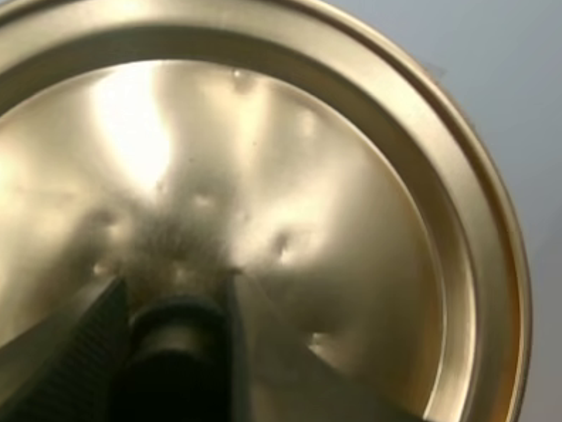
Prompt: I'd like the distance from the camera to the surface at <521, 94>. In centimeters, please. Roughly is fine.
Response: 38cm.

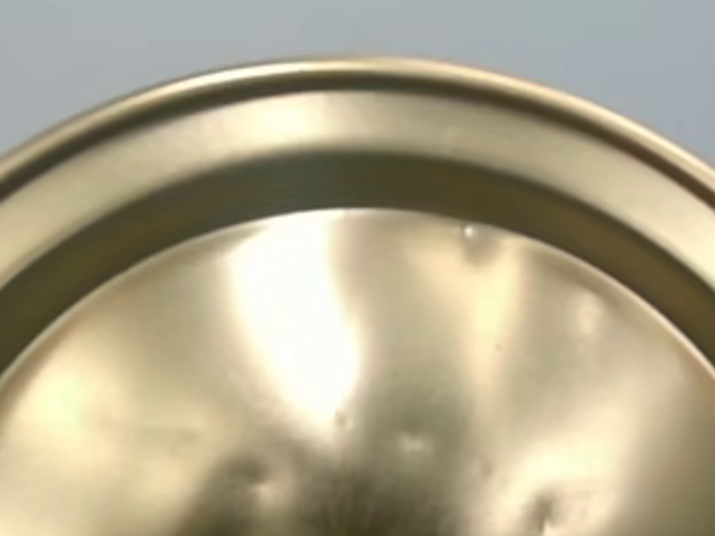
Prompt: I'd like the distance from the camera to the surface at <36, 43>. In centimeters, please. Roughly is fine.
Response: 30cm.

